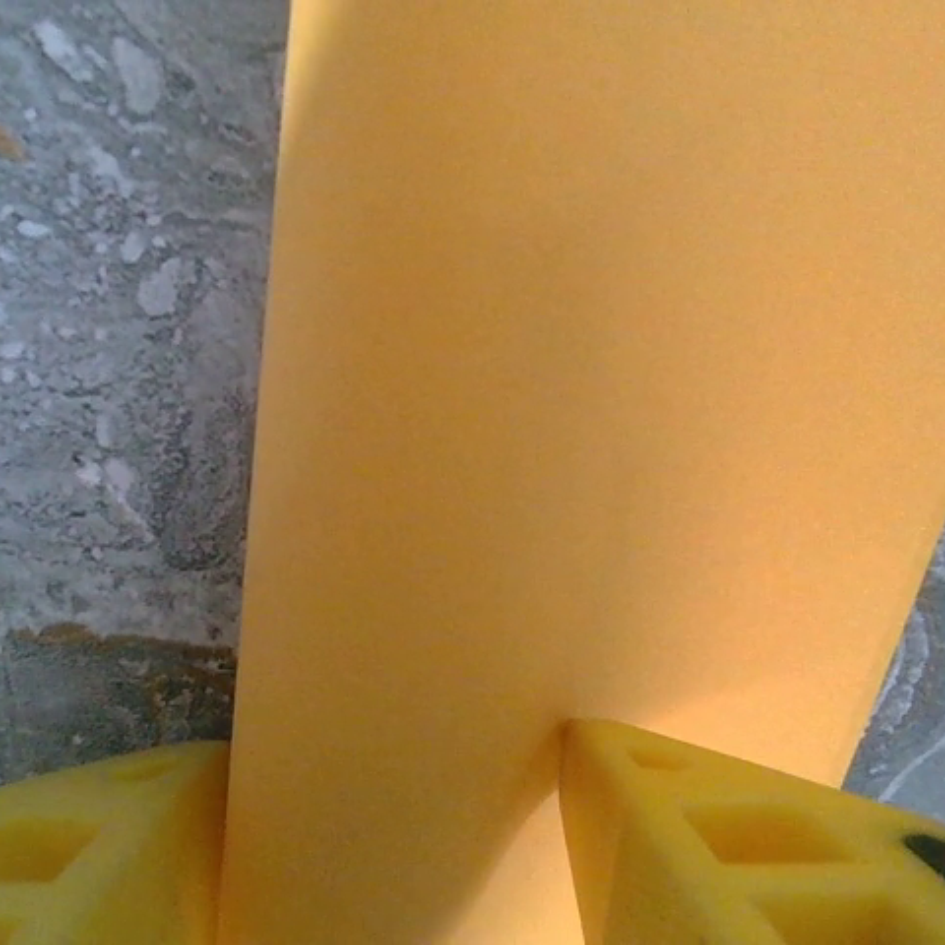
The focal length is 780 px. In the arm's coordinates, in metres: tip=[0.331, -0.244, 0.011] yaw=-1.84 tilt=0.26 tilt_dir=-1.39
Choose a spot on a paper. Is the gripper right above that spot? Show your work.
Paper: at (585, 394)
Going straight down, the gripper lands at: (388, 764)
Error right in the picture ≈ 0.020 m
Error up in the picture ≈ 0.045 m
Picture right, in the arm's axes = (cos(yaw), sin(yaw)) = (cos(-1.84), sin(-1.84)) = (-0.266, -0.964)
Picture up, in the arm's axes = (-sin(yaw), cos(yaw)) = (0.964, -0.266)
Move = error right × picture right + error up × picture up = 0.020 × (-0.266, -0.964) + 0.045 × (0.964, -0.266) = (0.038, -0.031) m
Target = tip + move = (0.331, -0.244) + (0.038, -0.031) = (0.369, -0.275) m
Distance to move = √(0.038² + (-0.031)²) = 0.049 m
Lined up (within 0.02 m)? 0.049 ≥ 0.02, so no
